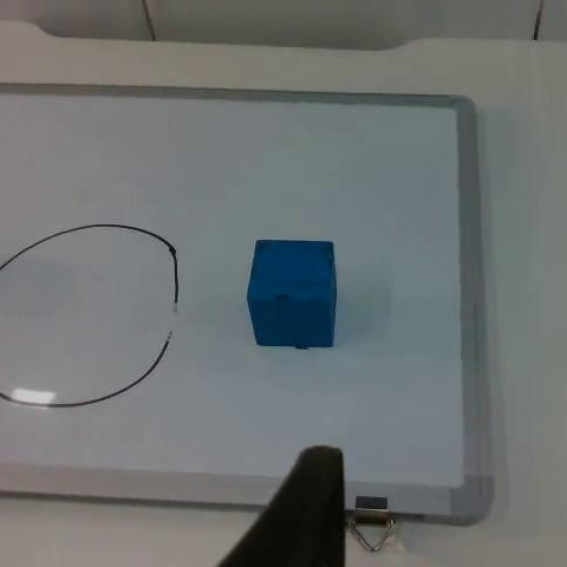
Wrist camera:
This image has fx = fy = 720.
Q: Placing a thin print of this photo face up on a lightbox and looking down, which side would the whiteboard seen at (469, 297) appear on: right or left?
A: right
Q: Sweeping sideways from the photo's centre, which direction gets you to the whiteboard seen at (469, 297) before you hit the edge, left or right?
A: right
